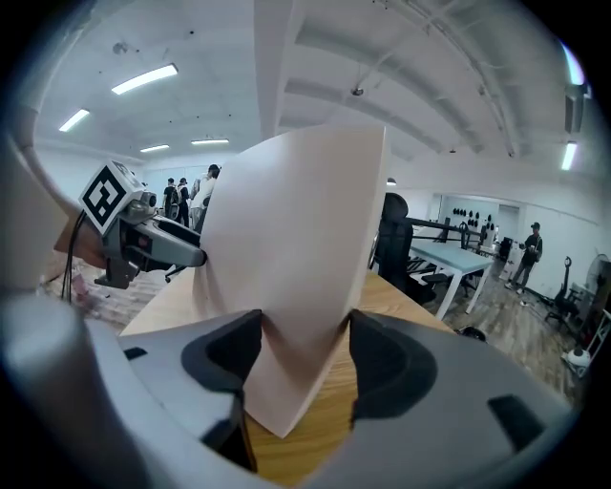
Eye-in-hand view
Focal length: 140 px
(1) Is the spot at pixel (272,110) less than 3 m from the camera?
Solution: Yep.
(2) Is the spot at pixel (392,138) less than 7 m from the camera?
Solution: Yep.
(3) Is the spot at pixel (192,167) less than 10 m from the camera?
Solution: Yep.
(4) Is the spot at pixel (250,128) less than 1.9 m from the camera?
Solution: Nope.
